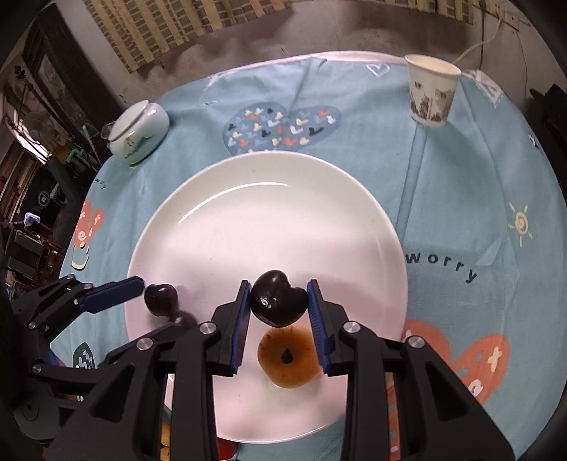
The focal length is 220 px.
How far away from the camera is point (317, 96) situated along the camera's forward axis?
269 mm

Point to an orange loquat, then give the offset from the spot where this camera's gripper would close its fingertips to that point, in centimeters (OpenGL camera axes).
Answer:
(288, 356), offset (0.4, -4.2, 0.9)

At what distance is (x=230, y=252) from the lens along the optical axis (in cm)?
19.8

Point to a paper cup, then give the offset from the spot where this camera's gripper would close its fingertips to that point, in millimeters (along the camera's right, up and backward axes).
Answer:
[430, 94], offset (167, 191, -35)

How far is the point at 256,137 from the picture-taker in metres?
0.27

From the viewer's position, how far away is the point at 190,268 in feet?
0.67

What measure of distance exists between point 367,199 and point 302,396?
155 millimetres

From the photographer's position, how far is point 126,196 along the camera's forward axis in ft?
1.00

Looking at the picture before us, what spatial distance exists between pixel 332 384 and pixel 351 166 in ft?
0.65

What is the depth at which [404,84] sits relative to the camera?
23.4 cm

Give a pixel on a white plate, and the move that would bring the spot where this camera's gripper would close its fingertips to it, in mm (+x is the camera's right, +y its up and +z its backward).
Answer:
(248, 212), offset (-33, 55, -80)

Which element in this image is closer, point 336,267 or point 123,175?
point 336,267

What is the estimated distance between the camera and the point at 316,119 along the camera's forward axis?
0.25 m

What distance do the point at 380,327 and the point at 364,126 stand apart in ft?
0.72

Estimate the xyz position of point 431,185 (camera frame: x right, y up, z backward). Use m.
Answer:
(0.147, 0.045, -0.172)

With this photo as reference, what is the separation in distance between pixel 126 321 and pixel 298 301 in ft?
0.59

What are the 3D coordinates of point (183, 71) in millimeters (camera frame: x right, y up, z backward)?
(-497, 818, -808)

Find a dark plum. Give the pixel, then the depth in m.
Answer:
(278, 303), 0.109 m

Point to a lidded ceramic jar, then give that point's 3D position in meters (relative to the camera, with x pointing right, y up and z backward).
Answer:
(138, 133), at (-0.251, 0.174, -0.296)

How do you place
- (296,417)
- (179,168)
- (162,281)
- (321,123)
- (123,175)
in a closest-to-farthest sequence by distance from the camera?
(296,417)
(162,281)
(321,123)
(179,168)
(123,175)

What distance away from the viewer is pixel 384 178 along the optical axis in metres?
0.19

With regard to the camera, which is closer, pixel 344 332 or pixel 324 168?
pixel 344 332
